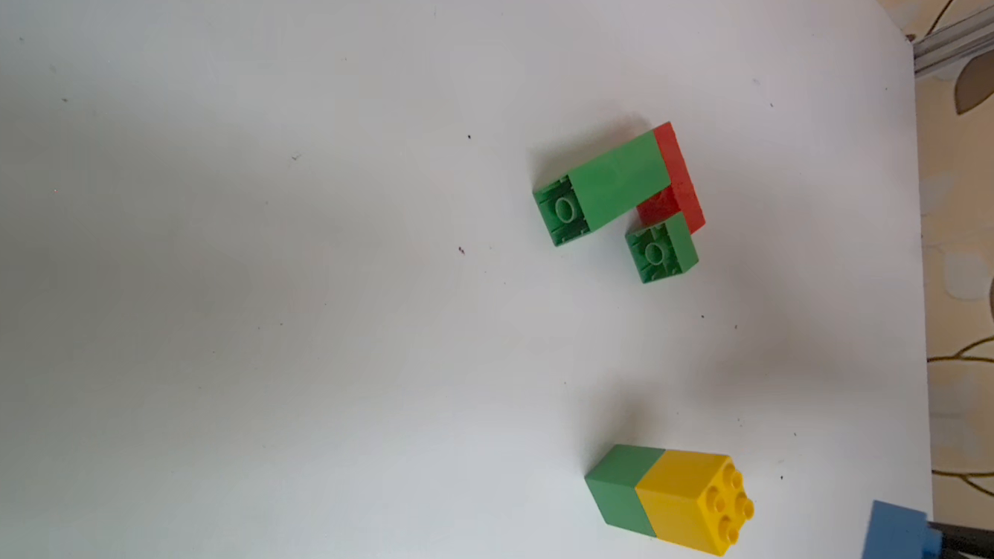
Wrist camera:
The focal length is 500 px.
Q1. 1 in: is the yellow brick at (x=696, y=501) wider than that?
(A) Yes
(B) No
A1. A

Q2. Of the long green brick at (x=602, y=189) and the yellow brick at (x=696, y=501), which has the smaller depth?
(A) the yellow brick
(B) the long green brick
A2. A

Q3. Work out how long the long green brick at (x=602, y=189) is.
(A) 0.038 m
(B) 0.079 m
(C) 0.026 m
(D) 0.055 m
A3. B

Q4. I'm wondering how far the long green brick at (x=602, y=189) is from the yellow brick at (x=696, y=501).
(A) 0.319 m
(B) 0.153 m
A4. B

